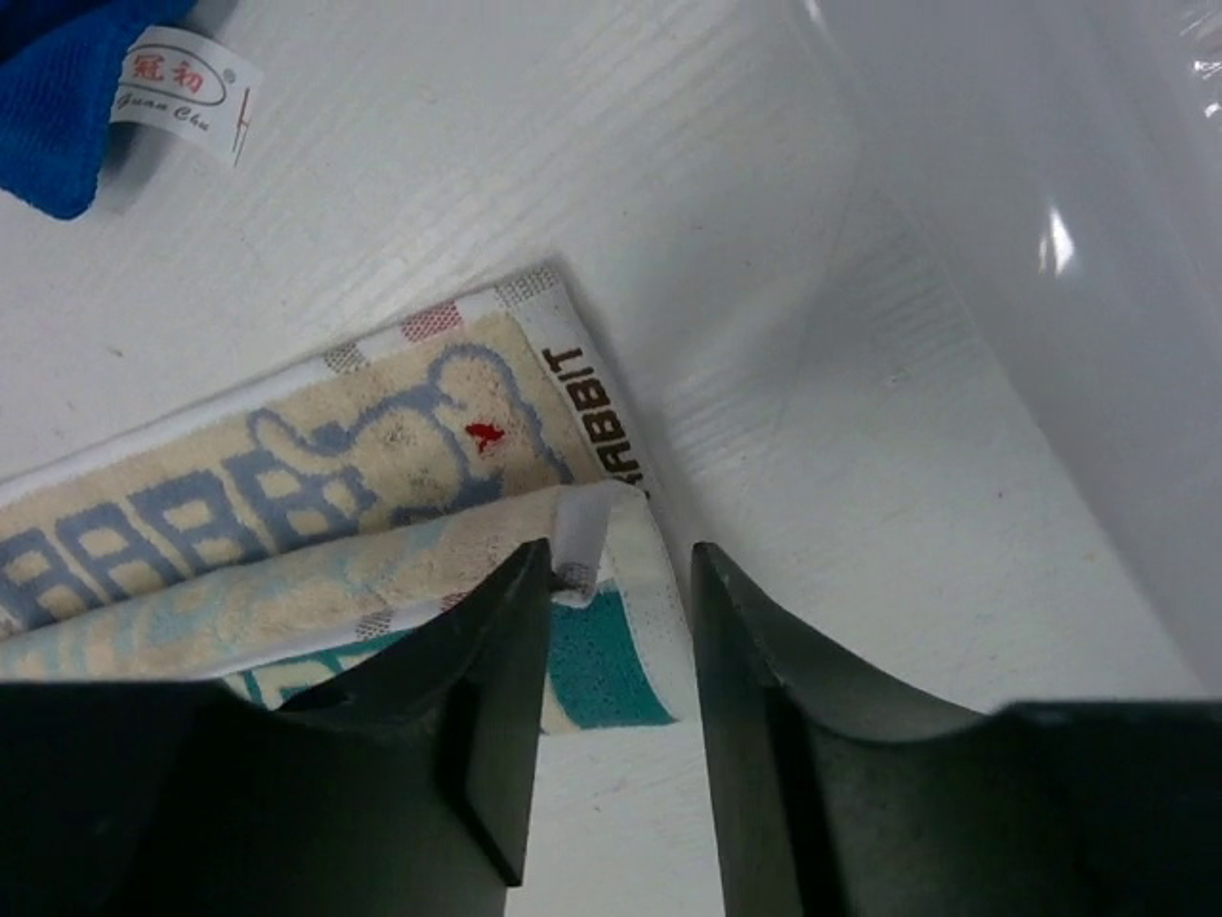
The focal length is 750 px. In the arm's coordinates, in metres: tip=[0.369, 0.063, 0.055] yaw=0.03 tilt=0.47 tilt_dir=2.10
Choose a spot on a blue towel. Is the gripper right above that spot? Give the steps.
Blue towel: at (62, 46)
Where the gripper would land: (661, 466)
Offset right in the picture ≈ -0.116 m
Offset up in the picture ≈ 0.092 m
Picture right, in the arm's axes = (cos(yaw), sin(yaw)) = (cos(0.03), sin(0.03)) = (1.000, 0.030)
Picture up, in the arm's axes = (-sin(yaw), cos(yaw)) = (-0.030, 1.000)
Move = offset right × picture right + offset up × picture up = -0.116 × (1.000, 0.030) + 0.092 × (-0.030, 1.000) = (-0.119, 0.089) m
New position = tip + move = (0.369, 0.063) + (-0.119, 0.089) = (0.250, 0.152) m
Length of the move = √((-0.119)² + 0.089²) = 0.149 m
Lined up (within 0.02 m)? 0.149 ≥ 0.02, so no
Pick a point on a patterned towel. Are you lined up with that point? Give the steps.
Patterned towel: at (205, 545)
Where the gripper would land: (661, 466)
Offset right in the picture ≈ -0.145 m
Offset up in the picture ≈ -0.045 m
Picture right, in the arm's axes = (cos(yaw), sin(yaw)) = (cos(0.03), sin(0.03)) = (1.000, 0.030)
Picture up, in the arm's axes = (-sin(yaw), cos(yaw)) = (-0.030, 1.000)
Move = offset right × picture right + offset up × picture up = -0.145 × (1.000, 0.030) + (-0.045) × (-0.030, 1.000) = (-0.144, -0.049) m
New position = tip + move = (0.369, 0.063) + (-0.144, -0.049) = (0.225, 0.014) m
Length of the move = √((-0.144)² + (-0.049)²) = 0.152 m
Lined up (within 0.02 m)? 0.152 ≥ 0.02, so no
